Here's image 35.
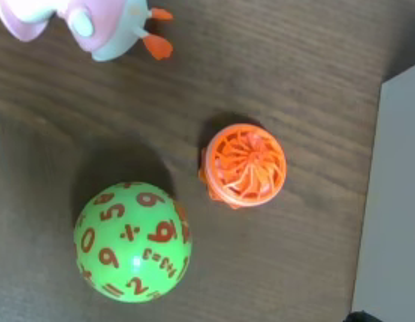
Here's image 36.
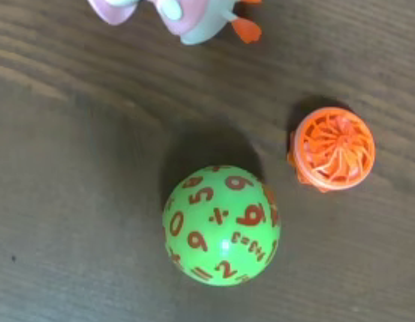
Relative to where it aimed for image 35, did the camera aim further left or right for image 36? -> left
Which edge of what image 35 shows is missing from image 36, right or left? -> right
